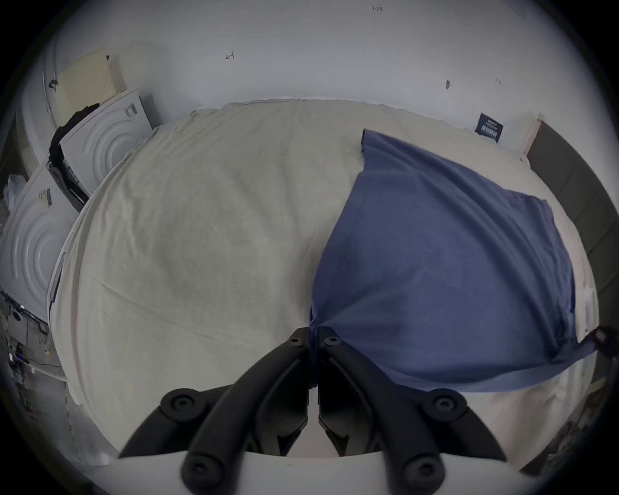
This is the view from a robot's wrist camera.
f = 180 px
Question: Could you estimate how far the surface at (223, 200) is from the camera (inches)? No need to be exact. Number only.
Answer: 9

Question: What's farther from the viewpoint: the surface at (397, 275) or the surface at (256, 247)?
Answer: surface at (256, 247)

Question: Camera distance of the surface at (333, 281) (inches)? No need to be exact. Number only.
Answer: 6

